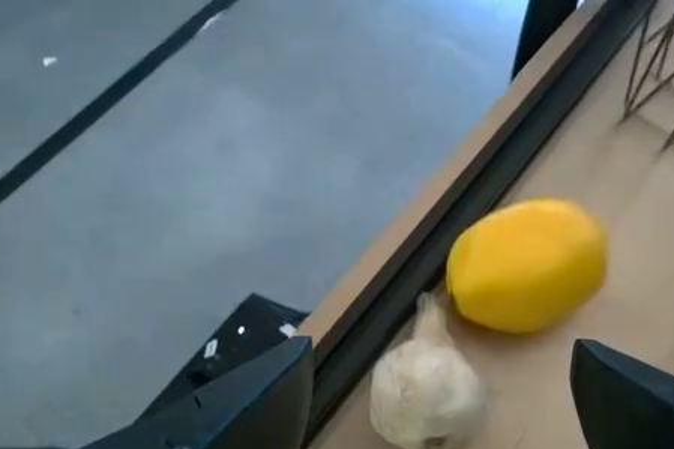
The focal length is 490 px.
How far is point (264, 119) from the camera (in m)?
1.371
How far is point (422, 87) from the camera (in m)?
1.387
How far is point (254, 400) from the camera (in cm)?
7.9
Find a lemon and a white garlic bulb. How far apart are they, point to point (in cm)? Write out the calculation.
Lemon: pixel (527, 266), depth ~ 18.2 cm
White garlic bulb: pixel (425, 394), depth ~ 16.6 cm
Gap in the image plane ~ 5.9 cm
Depth gap = 18.2 - 16.6 = 1.6 cm
Total distance = sqrt(gap in the image plane**2 + depth gap**2) = sqrt(5.9**2 + 1.6**2) = 6.1 cm
